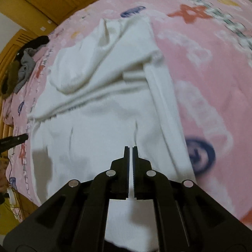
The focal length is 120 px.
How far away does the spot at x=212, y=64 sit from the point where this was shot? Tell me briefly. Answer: It's roughly 16.9 centimeters from the lens.
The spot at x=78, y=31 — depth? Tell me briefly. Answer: Its depth is about 51.4 centimeters.
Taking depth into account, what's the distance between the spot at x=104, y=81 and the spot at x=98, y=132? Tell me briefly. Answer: Roughly 10.7 centimeters in a straight line.
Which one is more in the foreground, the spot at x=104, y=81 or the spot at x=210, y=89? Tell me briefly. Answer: The spot at x=210, y=89 is closest.
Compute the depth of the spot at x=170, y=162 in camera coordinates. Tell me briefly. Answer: Maybe 17.2 centimeters.
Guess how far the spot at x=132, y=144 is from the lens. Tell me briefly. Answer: Somewhere near 20.9 centimeters.
